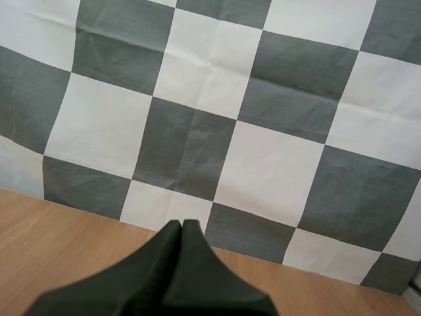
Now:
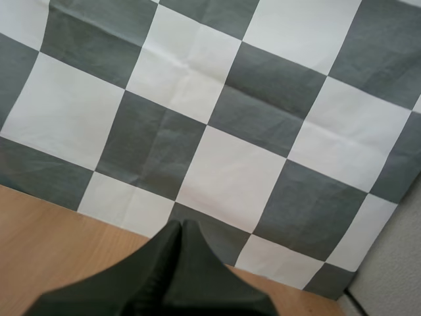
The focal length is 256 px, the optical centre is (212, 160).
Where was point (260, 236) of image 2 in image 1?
[306, 229]
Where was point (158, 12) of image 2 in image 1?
[175, 16]
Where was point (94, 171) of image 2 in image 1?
[131, 179]
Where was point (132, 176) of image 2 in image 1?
[168, 181]
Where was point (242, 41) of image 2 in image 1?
[263, 30]
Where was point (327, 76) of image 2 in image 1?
[359, 51]
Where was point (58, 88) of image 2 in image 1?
[90, 104]
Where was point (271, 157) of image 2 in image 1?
[307, 145]
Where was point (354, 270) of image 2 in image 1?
[418, 260]
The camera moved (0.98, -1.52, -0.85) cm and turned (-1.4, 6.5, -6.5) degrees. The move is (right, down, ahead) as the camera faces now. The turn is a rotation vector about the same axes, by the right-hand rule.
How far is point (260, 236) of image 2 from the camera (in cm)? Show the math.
In image 1: (306, 229)
Lens distortion: small
Corrected for the turn = (306, 229) rotated by (1.4, -6.5, 6.5) degrees = (266, 228)
Shift in y = 228 - 236 = -8 px, too small to triangulate
Depth by eye ~ 48.3 cm
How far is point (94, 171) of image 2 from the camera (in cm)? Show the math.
In image 1: (131, 179)
Lens distortion: small
Corrected for the turn = (131, 179) rotated by (1.4, -6.5, 6.5) degrees = (97, 162)
Shift in y = 162 - 171 = -9 px, too small to triangulate
Depth by eye ~ 45.7 cm
